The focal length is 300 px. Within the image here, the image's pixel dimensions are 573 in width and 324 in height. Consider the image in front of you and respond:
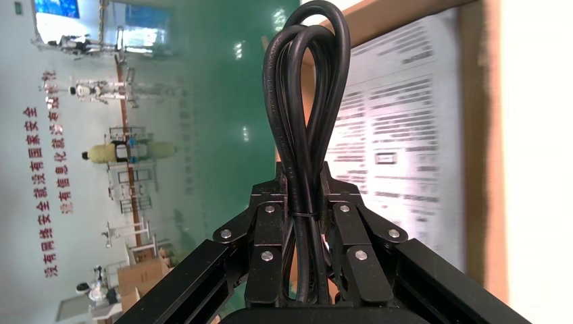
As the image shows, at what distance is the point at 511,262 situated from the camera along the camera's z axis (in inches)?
7.62

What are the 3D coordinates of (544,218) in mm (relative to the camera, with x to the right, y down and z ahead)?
(156, 32, 176)

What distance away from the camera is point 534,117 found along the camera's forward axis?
0.174 meters

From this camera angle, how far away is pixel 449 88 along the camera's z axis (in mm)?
209

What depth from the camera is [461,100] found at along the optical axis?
0.203 m

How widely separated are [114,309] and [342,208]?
6222mm

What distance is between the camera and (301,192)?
14.4cm

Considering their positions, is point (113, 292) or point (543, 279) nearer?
point (543, 279)

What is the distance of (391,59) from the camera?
0.244 meters

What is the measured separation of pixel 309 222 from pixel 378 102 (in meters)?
0.159

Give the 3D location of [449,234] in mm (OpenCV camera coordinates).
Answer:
(123, 52, 221)

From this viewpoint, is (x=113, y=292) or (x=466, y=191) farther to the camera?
(x=113, y=292)

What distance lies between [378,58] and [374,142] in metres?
0.074

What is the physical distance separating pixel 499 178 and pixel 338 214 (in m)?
0.138

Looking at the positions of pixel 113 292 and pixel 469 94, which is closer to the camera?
pixel 469 94

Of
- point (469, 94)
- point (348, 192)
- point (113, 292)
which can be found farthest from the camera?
point (113, 292)

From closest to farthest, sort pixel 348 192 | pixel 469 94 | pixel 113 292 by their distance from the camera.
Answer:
pixel 348 192, pixel 469 94, pixel 113 292

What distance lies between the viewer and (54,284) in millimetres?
5636

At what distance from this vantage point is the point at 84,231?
18.741ft

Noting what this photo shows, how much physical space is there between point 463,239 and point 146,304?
0.215 m

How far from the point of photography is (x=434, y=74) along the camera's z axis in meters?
0.216

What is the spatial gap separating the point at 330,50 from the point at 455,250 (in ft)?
0.584

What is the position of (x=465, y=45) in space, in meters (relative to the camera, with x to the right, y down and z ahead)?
(0.120, -0.081, 0.196)
